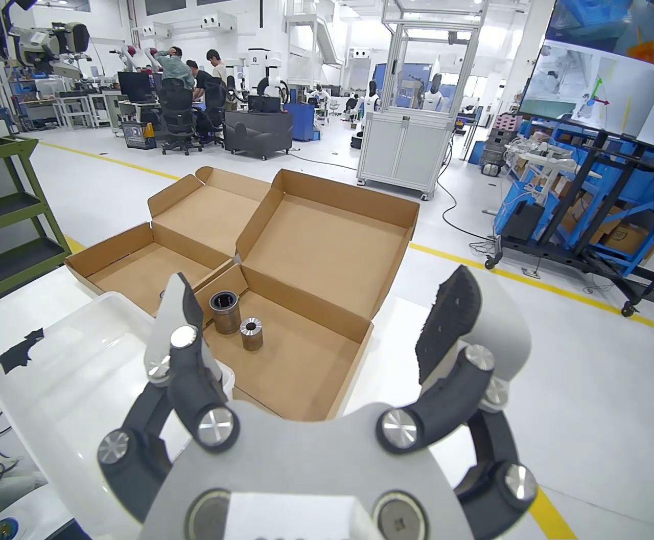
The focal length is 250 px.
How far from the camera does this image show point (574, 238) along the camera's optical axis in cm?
188.2

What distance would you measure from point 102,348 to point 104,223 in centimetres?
198.7

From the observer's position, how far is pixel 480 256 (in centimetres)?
199.7

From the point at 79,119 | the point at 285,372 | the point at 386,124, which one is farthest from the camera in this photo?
the point at 79,119

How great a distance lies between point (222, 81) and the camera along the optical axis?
141.86 inches

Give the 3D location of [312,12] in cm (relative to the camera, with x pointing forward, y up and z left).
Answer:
(525.9, 557.6, 22.1)

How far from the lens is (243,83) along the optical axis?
3.86m

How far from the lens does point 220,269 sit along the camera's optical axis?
1.735 ft

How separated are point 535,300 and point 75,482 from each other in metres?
2.18

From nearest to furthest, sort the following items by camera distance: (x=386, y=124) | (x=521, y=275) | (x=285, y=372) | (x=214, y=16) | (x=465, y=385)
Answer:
(x=465, y=385) < (x=285, y=372) < (x=521, y=275) < (x=386, y=124) < (x=214, y=16)

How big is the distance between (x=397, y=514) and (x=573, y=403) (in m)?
1.60

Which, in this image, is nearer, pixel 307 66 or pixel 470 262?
pixel 470 262

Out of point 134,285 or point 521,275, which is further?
point 521,275

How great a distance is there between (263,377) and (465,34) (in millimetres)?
3316

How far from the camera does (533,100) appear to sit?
128.4 centimetres

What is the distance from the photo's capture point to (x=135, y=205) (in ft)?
6.99

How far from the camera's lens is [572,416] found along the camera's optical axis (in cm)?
94.6

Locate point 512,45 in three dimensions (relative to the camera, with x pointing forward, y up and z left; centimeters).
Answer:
(416.2, 396.6, -357.2)

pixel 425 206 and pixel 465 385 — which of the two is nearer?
pixel 465 385

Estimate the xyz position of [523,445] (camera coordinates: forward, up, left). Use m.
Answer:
(0.860, -0.722, -0.776)

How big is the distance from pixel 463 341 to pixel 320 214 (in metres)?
0.49

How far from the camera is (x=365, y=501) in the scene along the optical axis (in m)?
0.05

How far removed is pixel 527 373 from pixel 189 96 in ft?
15.08
